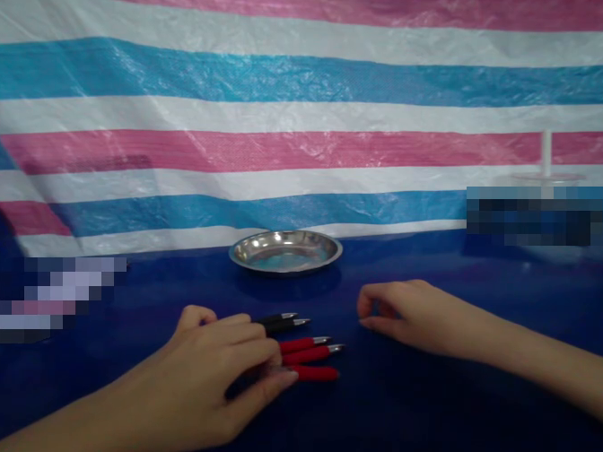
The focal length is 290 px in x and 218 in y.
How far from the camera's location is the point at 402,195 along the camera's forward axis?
514 millimetres

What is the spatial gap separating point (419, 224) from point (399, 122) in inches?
9.26

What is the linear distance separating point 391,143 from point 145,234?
17.59 inches

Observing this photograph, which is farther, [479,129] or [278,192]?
[479,129]

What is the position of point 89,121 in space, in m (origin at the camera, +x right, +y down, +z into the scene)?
(-0.293, -0.192, 0.394)

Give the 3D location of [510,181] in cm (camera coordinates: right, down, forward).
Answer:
(36.4, -10.3, 51.7)

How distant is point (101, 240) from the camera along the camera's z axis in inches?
18.28

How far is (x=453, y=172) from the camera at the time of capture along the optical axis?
51.8 cm

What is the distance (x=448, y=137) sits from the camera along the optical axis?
480mm

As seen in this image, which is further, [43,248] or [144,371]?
[43,248]

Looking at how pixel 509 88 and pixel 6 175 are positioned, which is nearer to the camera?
pixel 6 175

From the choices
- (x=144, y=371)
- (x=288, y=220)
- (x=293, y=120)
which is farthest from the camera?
(x=288, y=220)

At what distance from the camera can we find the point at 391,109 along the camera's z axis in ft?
1.47

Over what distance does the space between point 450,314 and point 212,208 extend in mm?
381

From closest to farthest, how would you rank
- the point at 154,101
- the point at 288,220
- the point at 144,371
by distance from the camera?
the point at 144,371 < the point at 154,101 < the point at 288,220

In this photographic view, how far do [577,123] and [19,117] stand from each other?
86.2 centimetres

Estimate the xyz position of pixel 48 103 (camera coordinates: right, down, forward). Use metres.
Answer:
(-0.340, -0.217, 0.381)

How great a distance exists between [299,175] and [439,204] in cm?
27.6

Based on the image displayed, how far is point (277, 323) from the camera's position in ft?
0.87

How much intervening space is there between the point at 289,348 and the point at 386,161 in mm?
399

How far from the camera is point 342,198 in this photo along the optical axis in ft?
1.63

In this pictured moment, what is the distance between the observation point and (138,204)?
462 mm

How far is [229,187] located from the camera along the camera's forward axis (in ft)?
1.38
